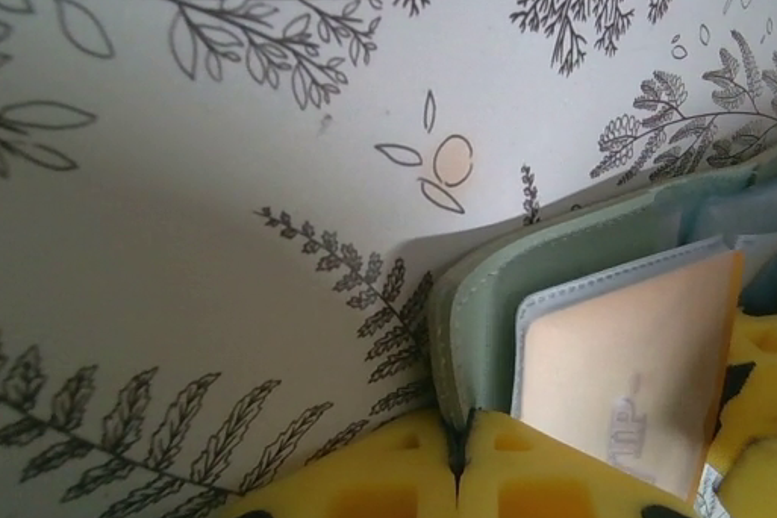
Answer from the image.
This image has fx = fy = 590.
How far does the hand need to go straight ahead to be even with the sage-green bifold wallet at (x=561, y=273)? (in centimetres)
1.7 cm
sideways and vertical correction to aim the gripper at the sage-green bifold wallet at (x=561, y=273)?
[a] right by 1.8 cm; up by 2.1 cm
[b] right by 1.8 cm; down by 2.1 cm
[a] right by 1.8 cm; up by 2.1 cm
